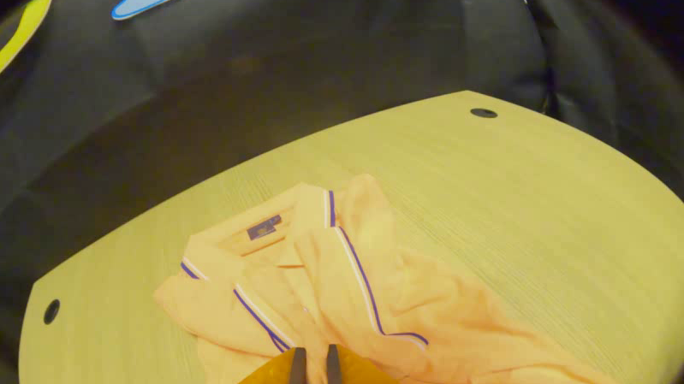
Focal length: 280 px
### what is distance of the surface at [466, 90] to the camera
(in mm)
Roughly 662 mm.

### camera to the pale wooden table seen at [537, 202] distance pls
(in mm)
Roughly 261 mm.

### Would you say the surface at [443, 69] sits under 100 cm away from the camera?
Yes.

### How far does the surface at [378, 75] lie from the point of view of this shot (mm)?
Roughly 524 mm.

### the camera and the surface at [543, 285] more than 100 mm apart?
Yes.

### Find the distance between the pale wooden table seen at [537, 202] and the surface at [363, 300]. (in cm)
Roughly 24.4 cm.

